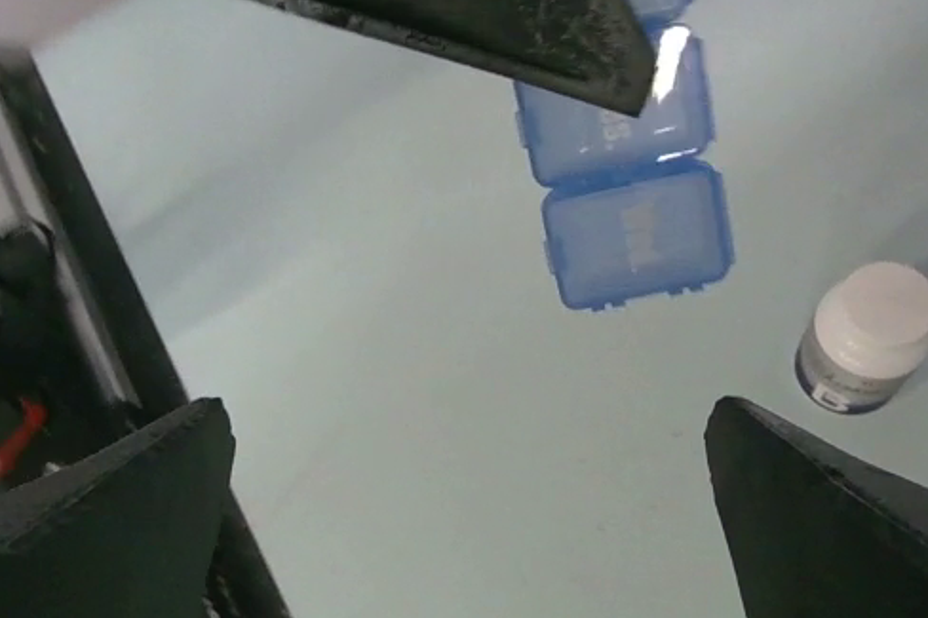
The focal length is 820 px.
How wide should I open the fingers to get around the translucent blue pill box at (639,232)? 2.5 cm
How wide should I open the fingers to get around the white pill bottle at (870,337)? 4.8 cm
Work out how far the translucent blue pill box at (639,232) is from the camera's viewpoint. 17.8 cm
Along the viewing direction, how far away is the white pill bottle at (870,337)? 34.0 cm
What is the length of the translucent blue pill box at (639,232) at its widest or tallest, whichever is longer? 3.9 cm
